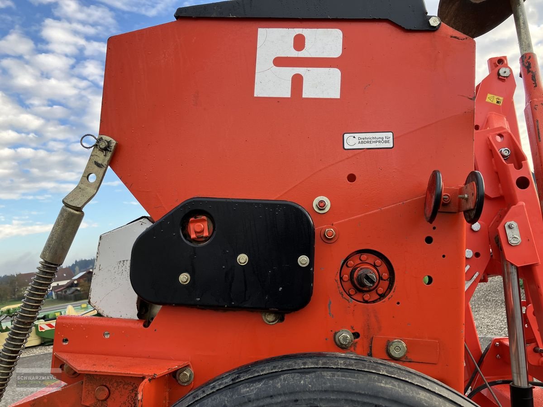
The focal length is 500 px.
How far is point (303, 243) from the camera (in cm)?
75.1
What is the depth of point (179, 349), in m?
0.785
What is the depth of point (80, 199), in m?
0.828
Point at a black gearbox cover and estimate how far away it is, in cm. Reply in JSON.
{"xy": [221, 253], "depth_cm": 75.9}
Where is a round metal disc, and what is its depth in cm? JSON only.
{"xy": [433, 196], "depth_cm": 70.4}
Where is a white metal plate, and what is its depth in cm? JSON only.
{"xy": [116, 272], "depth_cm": 83.5}
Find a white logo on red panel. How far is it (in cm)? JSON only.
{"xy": [285, 48], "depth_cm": 81.2}
